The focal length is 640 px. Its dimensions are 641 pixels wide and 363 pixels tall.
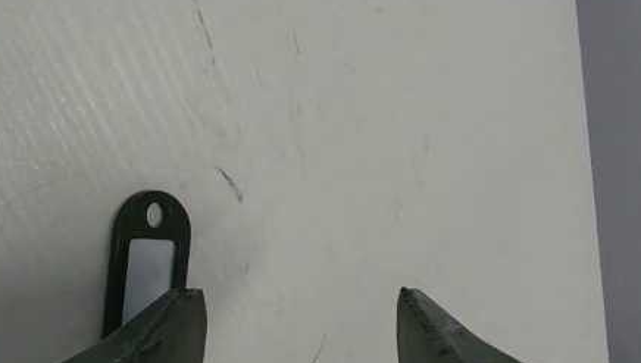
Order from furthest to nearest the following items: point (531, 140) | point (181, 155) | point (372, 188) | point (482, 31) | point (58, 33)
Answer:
1. point (531, 140)
2. point (482, 31)
3. point (372, 188)
4. point (181, 155)
5. point (58, 33)

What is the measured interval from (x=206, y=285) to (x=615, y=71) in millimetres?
368

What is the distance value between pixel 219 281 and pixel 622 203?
0.403m

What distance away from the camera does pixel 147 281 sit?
0.512 ft

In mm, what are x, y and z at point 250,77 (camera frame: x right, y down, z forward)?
(-20, -29, 184)

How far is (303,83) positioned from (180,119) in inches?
1.99

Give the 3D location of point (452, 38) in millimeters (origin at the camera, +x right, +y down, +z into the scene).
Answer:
(55, -60, 275)

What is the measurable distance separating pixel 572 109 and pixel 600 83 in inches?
2.68

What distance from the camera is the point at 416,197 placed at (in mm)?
257

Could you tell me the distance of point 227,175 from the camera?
17.8cm

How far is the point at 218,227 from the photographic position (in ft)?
0.577

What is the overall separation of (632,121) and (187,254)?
0.385 meters

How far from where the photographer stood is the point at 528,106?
0.345 meters

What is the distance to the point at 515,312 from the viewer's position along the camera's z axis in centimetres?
34.2

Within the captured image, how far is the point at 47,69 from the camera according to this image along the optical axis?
137 mm

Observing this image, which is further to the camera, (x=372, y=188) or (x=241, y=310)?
(x=372, y=188)

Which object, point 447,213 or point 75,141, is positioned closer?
point 75,141

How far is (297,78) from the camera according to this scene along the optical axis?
19.9 centimetres

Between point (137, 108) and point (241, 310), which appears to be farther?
point (241, 310)

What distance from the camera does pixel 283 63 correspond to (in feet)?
0.637

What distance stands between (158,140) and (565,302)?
327 millimetres

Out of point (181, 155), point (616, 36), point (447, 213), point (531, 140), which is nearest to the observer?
point (181, 155)

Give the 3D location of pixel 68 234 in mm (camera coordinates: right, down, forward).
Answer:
(-57, 12, 141)
